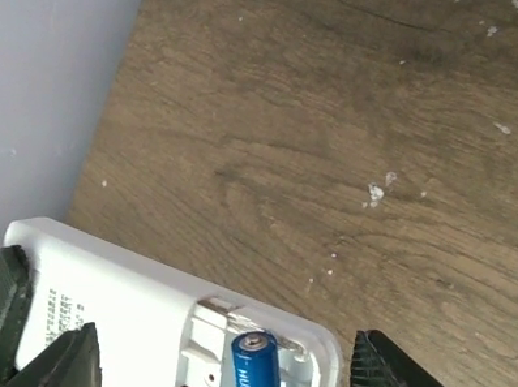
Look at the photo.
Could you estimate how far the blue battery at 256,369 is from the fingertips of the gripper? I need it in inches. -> 0.5 inches
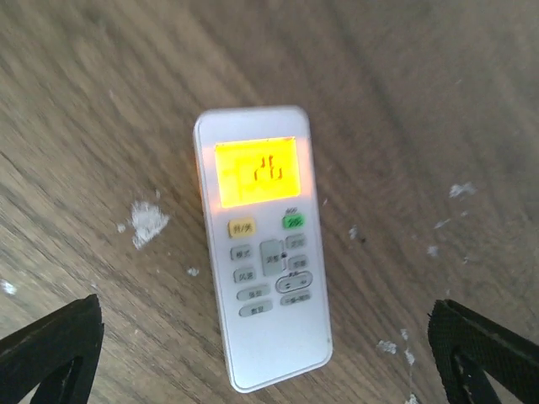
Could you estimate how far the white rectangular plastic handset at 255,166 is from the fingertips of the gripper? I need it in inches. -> 2.9 inches
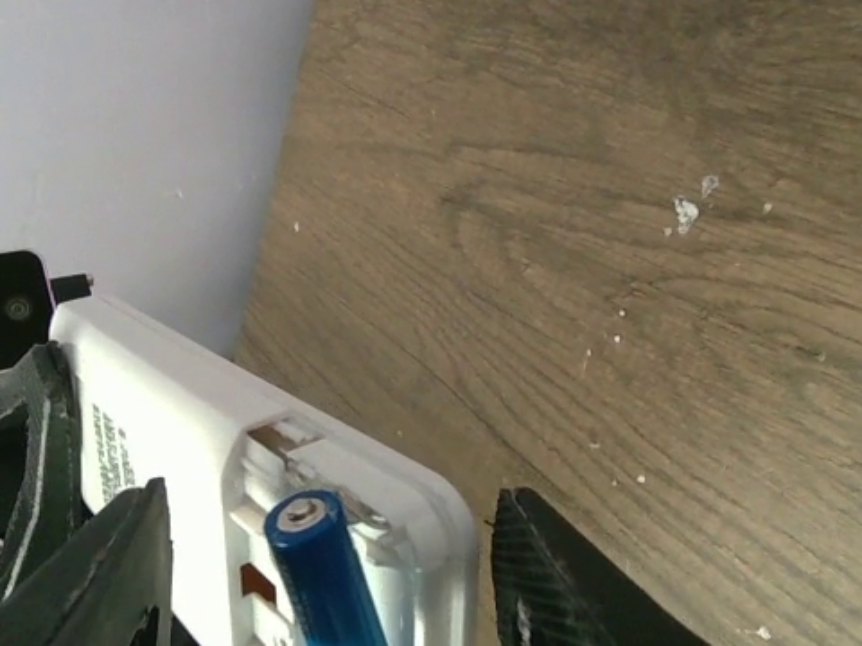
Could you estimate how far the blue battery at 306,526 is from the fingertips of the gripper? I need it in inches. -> 0.6 inches
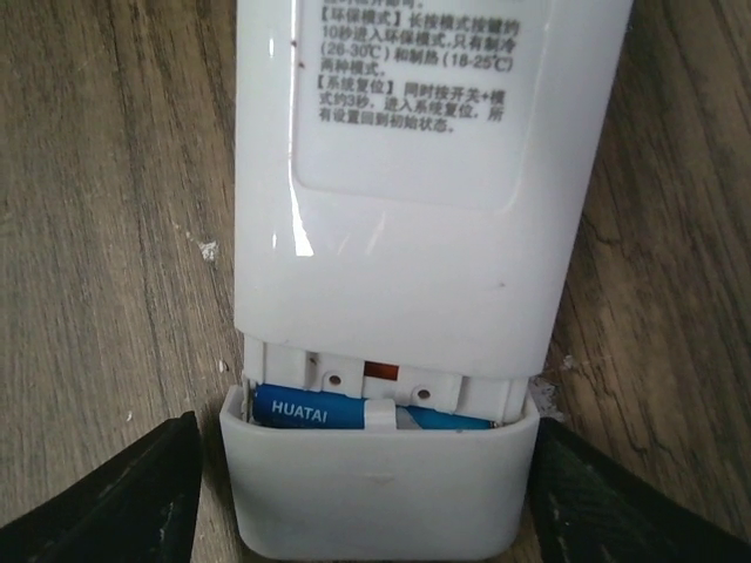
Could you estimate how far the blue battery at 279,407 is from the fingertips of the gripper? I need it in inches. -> 1.0 inches
